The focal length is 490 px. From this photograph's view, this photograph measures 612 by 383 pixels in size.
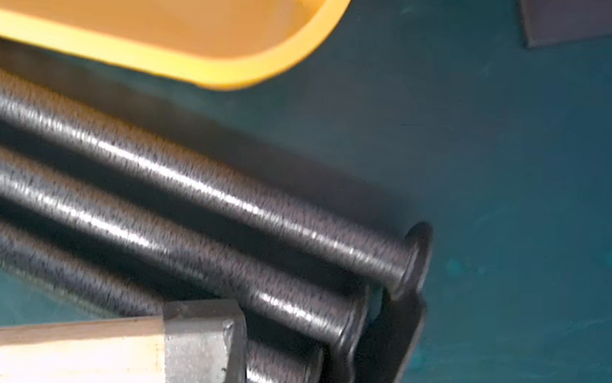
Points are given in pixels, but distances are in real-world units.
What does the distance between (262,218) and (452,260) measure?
102mm

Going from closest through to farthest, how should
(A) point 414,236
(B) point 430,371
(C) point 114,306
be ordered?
(C) point 114,306, (A) point 414,236, (B) point 430,371

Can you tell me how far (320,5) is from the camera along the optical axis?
0.633 feet

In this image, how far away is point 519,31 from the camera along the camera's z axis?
0.914ft

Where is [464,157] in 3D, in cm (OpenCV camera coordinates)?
(7.6, -1.5, 26.9)

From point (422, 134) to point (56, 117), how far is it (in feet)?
0.589

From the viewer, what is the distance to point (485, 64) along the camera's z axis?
275 millimetres

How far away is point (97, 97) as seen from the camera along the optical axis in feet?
0.787

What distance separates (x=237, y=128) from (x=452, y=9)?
0.122 metres

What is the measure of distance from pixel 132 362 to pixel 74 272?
0.288 ft

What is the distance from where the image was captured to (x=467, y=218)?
267mm

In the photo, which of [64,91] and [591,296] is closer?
[64,91]

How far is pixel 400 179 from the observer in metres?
0.263

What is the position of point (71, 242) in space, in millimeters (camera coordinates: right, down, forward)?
(-115, 23, 224)

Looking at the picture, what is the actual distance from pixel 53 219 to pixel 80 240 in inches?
0.65

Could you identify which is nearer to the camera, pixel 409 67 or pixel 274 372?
pixel 274 372

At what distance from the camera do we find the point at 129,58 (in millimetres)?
176

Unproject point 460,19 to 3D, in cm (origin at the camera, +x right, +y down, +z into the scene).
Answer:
(7.4, -8.0, 27.4)

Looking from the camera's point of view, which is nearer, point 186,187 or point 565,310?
point 186,187

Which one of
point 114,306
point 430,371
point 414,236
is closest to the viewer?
point 114,306

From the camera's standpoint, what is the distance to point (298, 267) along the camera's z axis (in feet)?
0.786

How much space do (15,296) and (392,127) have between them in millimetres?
208

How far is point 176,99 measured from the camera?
0.811ft
